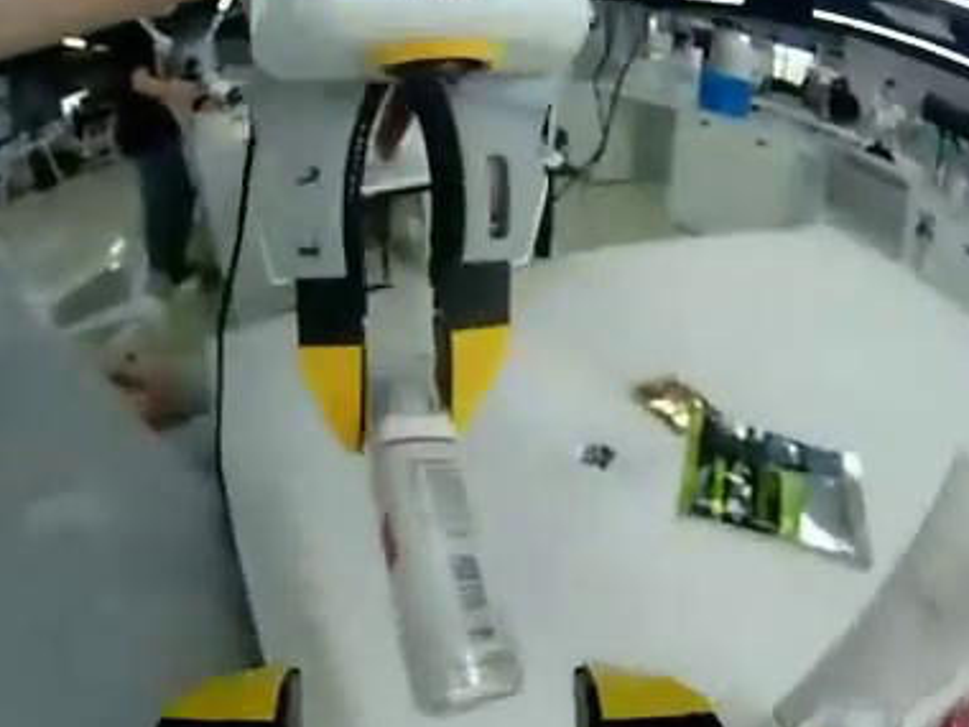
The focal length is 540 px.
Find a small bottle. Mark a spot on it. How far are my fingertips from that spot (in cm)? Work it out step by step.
Where the fingertips would meet: at (481, 654), depth ≈ 12.8 cm
Small bottle: at (460, 659), depth ≈ 13.2 cm
Forward = object depth - fingertip depth = 13.2 - 12.8 = 0.4 cm
Right of the fingertips ≈ -0.5 cm
Down from the fingertips ≈ 0.3 cm
Distance = sqrt(forward^2 + right^2 + down^2) = sqrt(0.4^2 + (-0.5)^2 + 0.3^2) = 0.7 cm
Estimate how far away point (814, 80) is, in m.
2.987
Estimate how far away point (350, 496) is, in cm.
36.0
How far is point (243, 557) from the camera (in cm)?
32.3
